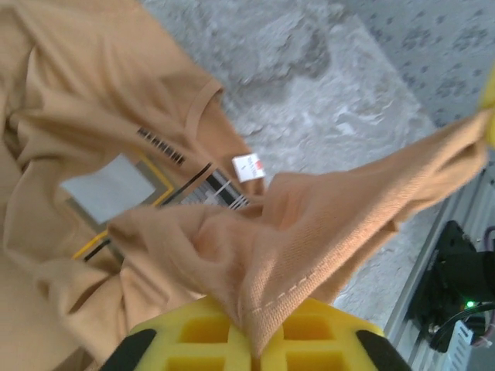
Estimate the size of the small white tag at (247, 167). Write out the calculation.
True size ≈ 2.7 cm
Edge pixels: (245, 155), (251, 180)
Apparent size = sqrt((251 - 245)^2 + (180 - 155)^2) = 26 px
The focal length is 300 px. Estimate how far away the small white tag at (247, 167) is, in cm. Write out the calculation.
Depth = focal length * true size / apparent size = 300 * 2.7 / 26 = 31.2 cm
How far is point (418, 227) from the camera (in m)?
0.438
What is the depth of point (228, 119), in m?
0.313
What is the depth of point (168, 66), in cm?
29.7
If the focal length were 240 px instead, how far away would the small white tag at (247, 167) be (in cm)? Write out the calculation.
Depth = focal length * true size / apparent size = 240 * 2.7 / 26 = 24.9 cm
